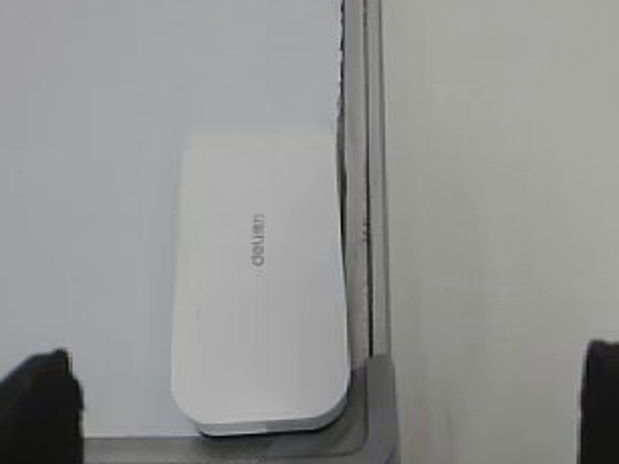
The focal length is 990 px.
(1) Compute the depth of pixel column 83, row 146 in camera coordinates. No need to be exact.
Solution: 44 centimeters
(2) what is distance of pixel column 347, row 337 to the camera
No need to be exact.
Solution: 36 centimeters
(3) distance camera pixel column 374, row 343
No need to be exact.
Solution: 37 centimeters
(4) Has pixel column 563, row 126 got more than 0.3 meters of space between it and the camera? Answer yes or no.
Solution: yes
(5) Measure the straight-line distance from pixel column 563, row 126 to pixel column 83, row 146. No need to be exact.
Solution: 21 centimeters
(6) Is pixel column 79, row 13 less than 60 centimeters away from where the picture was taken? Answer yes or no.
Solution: yes
